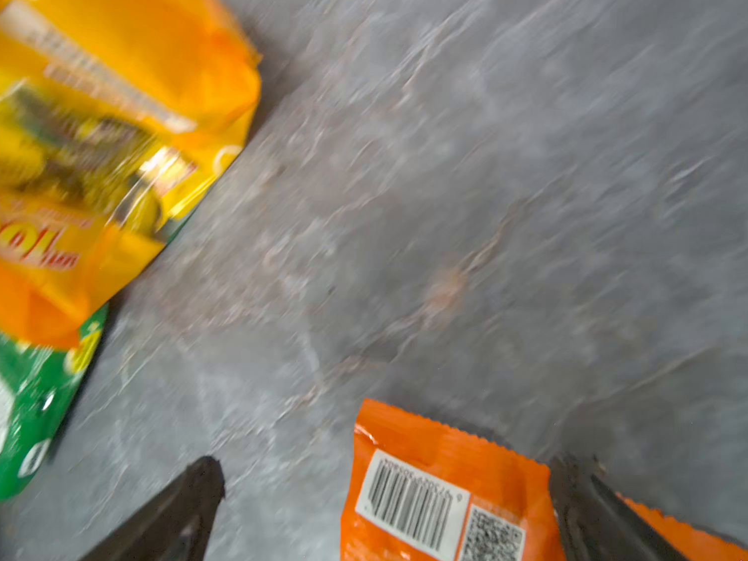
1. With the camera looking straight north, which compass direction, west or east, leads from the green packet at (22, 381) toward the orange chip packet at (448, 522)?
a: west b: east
b: east
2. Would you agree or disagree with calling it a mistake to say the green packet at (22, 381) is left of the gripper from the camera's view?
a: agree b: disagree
b: disagree
